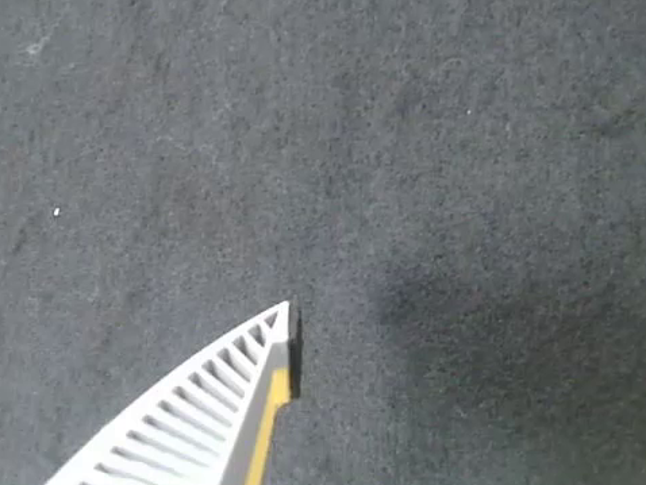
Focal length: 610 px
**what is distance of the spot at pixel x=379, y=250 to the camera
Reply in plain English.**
Looks like 14.7 centimeters.

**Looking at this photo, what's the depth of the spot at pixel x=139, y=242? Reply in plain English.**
About 16.8 centimeters from the camera.

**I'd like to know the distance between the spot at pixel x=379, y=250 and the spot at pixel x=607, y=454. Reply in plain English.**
Roughly 6.5 centimeters.

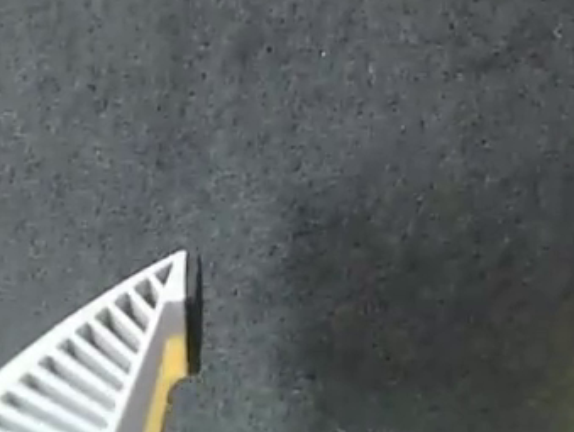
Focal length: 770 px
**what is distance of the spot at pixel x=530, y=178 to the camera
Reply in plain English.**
Looks like 13.6 centimeters.

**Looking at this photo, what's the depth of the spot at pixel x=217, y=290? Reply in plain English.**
About 14.8 centimeters from the camera.

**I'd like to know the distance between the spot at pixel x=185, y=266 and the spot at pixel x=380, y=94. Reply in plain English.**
Roughly 5.0 centimeters.

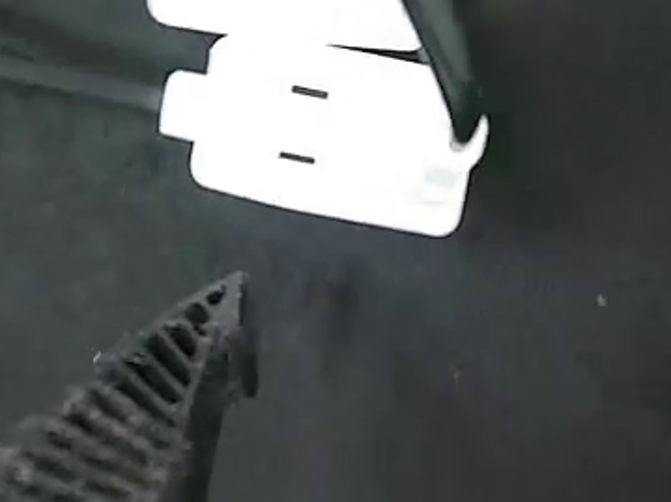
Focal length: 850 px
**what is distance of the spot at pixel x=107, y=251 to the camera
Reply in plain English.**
Looks like 17.4 centimeters.

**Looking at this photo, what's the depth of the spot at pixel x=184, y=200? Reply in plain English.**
About 17.1 centimeters from the camera.

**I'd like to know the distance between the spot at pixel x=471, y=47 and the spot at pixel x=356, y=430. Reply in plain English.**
Roughly 8.6 centimeters.

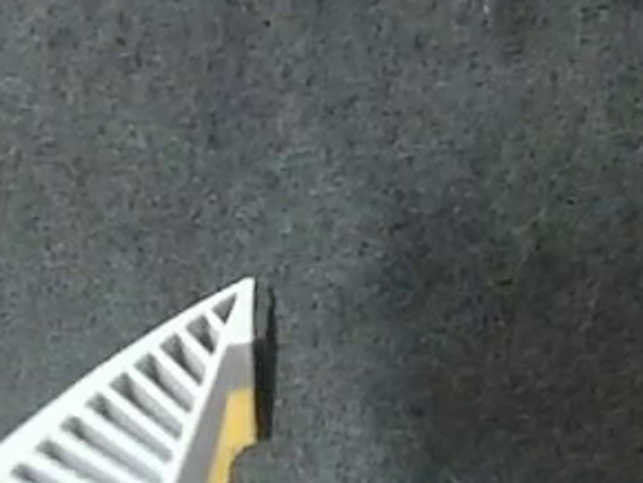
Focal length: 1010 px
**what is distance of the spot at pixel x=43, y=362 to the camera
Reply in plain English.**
Looks like 16.0 centimeters.

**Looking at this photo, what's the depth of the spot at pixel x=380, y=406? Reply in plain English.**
About 14.5 centimeters from the camera.

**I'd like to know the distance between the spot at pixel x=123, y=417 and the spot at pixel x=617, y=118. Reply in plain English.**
Roughly 7.6 centimeters.

